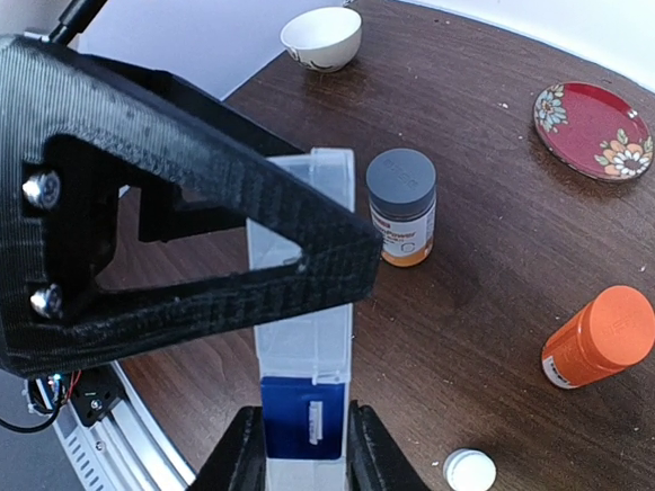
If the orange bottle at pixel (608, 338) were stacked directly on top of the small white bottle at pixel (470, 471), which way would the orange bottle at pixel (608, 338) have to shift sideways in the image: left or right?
Left.
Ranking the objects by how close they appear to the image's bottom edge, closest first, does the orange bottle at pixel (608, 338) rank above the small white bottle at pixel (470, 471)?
No.
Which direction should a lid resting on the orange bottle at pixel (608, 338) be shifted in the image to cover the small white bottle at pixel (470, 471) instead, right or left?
Left.
